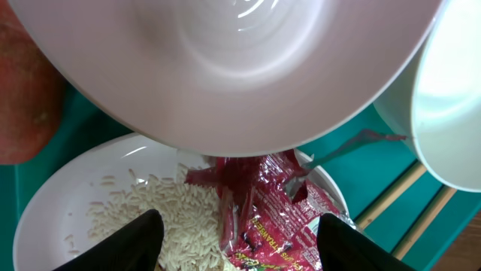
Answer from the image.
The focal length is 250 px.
**side-to-side offset of the teal tray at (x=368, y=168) from fingertips**
83 mm to the right

**side-to-side offset of the white bowl at (x=233, y=77) from fingertips**
3 mm to the left

**Give the along-axis distance from the fingertip plane to the teal tray.**
Approximately 61 mm

**How far forward is the white bowl at (x=233, y=77), measured from the fingertips along where the gripper points?**
Approximately 47 mm

